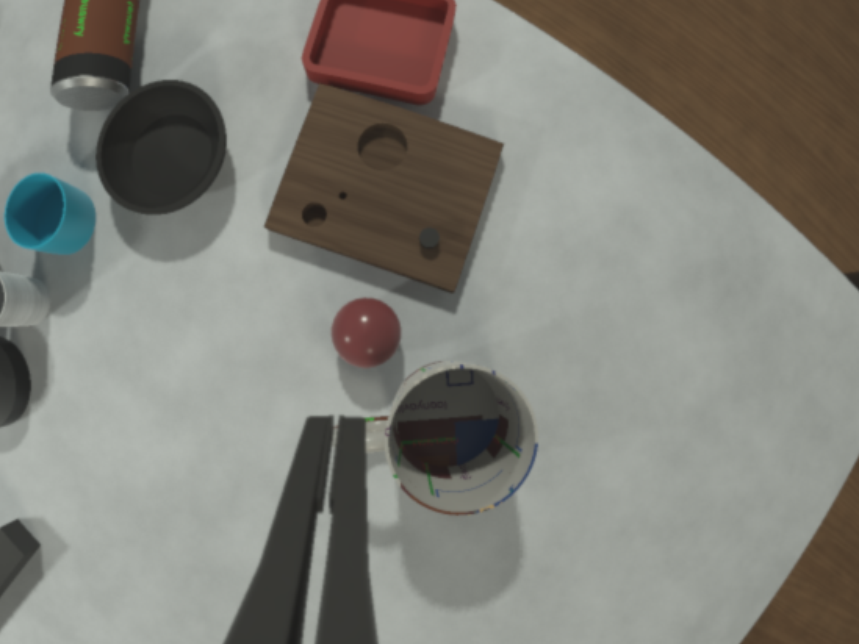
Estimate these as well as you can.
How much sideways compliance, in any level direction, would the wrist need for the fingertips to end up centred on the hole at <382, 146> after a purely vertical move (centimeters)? 12.7 cm.
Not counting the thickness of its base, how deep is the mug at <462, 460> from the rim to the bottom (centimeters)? 8.2 cm.
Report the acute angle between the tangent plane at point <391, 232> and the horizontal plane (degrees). 0°.
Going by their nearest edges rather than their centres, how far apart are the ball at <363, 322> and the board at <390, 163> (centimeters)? 1.9 cm.
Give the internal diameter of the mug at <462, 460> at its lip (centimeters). 6.8 cm.
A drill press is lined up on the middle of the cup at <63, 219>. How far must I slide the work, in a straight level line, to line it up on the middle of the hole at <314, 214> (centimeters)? 17.2 cm.
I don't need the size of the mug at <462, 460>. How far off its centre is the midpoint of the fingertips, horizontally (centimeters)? 5.5 cm.
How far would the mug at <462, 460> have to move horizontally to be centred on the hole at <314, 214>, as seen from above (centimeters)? 14.2 cm.
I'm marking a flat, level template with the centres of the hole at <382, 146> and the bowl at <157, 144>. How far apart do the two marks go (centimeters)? 13.5 cm.
